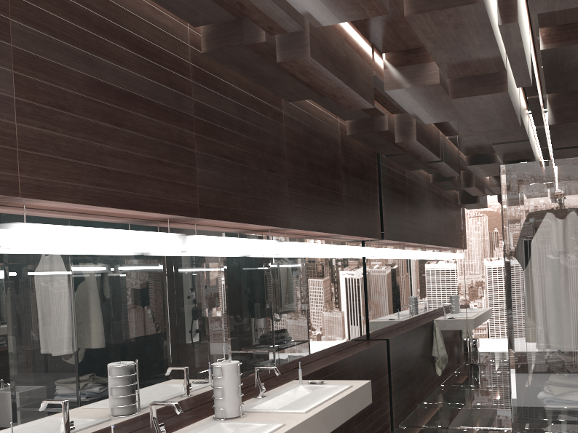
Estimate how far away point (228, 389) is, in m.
2.90
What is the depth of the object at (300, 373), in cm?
373.2
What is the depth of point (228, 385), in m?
2.90
